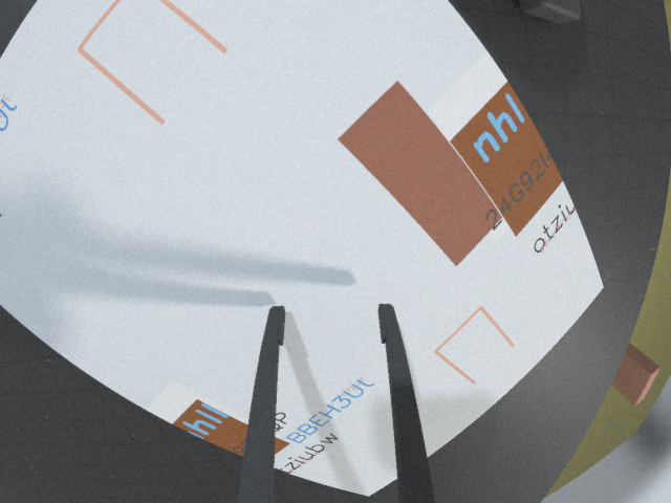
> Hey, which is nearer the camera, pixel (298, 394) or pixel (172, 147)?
Pixel (172, 147) is in front.
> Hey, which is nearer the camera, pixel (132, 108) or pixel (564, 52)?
Pixel (132, 108) is in front.
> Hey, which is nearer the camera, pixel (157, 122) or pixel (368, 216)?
Pixel (157, 122) is in front.
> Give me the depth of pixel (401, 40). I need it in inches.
I'd estimate 3.8 in.
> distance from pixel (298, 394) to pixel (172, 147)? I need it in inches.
The distance is about 4.5 in.
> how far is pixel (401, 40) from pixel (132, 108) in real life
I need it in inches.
Roughly 3.5 in in a straight line.
